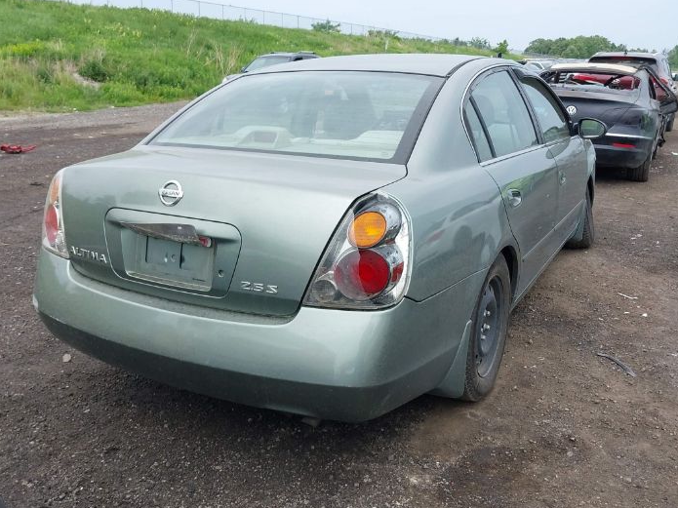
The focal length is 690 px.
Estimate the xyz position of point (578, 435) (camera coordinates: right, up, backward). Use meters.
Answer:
(1.03, -0.78, -2.98)

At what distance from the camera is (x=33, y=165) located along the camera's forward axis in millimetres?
8970

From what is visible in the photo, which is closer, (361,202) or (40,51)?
(361,202)

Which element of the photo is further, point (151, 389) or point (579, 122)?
point (579, 122)

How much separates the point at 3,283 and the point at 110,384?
180 centimetres

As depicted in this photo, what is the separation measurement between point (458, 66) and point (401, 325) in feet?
5.46

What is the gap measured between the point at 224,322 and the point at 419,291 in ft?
2.23

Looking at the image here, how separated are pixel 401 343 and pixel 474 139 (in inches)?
47.3

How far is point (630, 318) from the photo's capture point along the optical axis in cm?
436

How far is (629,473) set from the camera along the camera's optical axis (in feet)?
8.90

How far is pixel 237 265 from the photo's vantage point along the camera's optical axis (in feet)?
7.68

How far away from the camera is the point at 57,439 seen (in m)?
2.81

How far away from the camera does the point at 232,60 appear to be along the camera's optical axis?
26.6 m

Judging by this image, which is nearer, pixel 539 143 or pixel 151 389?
pixel 151 389

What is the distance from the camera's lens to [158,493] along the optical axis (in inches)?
98.2

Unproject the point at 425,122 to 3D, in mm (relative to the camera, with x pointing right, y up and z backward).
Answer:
(361, 549, -2916)

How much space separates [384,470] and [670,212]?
19.0 ft

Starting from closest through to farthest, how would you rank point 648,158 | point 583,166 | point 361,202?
1. point 361,202
2. point 583,166
3. point 648,158

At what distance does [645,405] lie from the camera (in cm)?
327

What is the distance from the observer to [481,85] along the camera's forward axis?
11.5 feet

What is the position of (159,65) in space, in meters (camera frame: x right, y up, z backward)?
(-5.87, 6.15, -22.58)

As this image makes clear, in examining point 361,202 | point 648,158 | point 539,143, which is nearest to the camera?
point 361,202

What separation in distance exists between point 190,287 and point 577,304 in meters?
2.99
